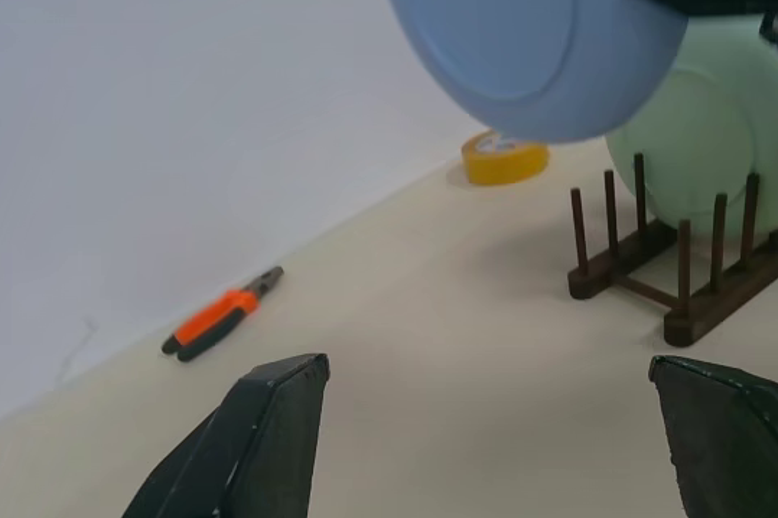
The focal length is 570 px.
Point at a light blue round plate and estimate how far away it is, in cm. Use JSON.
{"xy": [531, 42], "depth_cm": 23.2}
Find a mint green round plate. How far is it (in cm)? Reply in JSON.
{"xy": [726, 134], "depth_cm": 37.1}
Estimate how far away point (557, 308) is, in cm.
45.4
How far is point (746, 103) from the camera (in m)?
0.35
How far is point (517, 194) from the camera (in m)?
0.65
